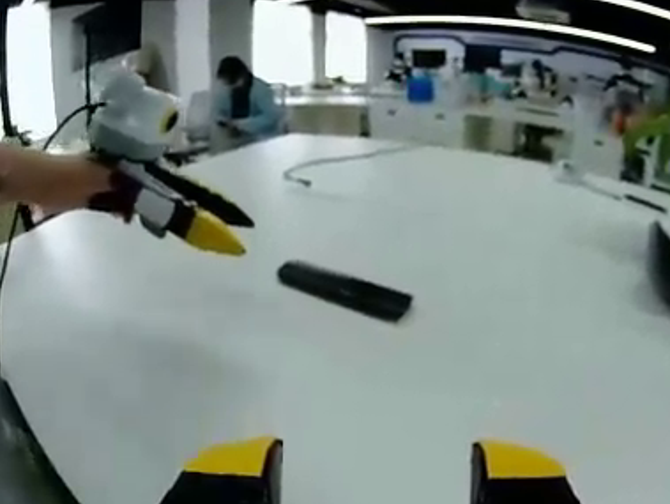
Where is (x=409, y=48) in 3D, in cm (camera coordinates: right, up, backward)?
(118.8, 347.5, -561.0)

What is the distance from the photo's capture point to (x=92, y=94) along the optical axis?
155.2 centimetres

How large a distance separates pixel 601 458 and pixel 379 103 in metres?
3.01

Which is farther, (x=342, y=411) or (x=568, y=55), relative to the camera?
(x=568, y=55)

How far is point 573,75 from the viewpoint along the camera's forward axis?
4.73 m

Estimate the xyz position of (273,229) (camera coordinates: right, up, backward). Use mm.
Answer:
(-91, 34, -545)

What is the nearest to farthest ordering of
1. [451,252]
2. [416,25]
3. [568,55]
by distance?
[451,252] < [568,55] < [416,25]

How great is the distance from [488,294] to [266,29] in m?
5.68

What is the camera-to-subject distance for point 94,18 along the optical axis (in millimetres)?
1361

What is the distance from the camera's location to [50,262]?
1.592 feet

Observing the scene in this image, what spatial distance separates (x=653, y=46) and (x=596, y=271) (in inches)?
263.51

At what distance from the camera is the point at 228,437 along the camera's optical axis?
227mm

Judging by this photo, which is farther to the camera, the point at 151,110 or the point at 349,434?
the point at 151,110

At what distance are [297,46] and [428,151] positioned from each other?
5.37m

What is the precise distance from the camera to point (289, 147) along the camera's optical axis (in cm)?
111.3

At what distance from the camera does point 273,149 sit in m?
1.12

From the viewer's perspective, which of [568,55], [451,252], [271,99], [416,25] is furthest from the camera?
[416,25]

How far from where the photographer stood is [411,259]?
44.8 cm

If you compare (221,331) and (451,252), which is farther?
(451,252)

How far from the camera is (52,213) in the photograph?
0.27 metres

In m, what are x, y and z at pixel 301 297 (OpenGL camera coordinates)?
(-0.035, -0.047, -0.381)

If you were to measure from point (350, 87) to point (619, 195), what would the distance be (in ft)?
17.78

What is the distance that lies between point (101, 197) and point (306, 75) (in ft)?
20.04
